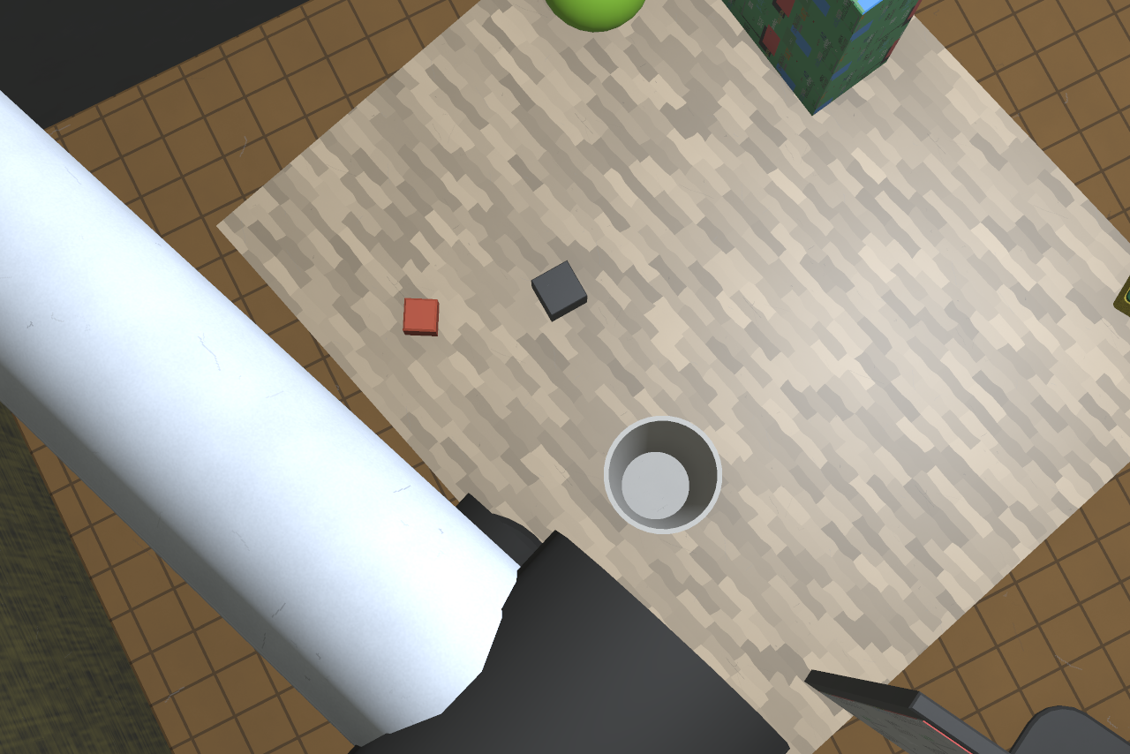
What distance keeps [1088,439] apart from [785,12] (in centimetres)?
33.4

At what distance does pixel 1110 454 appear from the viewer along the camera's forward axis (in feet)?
3.862

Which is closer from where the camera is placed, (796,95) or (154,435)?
(154,435)

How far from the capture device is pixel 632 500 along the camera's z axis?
46.02 inches

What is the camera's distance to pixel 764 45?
1.197 m

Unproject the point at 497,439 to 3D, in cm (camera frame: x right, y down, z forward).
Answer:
(-4.3, 4.0, 117.8)

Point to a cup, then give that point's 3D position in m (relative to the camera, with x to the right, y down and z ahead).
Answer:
(663, 474), at (0.062, 0.062, 1.171)

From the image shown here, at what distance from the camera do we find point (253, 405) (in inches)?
19.40

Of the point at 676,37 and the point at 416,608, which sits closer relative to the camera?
the point at 416,608

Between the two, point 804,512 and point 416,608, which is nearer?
point 416,608

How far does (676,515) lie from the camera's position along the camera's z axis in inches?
45.39

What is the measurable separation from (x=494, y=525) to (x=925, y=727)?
34.6 cm

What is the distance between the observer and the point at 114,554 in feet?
3.839

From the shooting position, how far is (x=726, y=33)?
1.213 m

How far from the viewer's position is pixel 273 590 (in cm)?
48.0

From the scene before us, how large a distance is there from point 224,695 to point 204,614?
0.053m

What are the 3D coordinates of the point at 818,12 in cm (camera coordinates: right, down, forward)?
(14.6, -21.0, 106.3)

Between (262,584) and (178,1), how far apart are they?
1423 millimetres
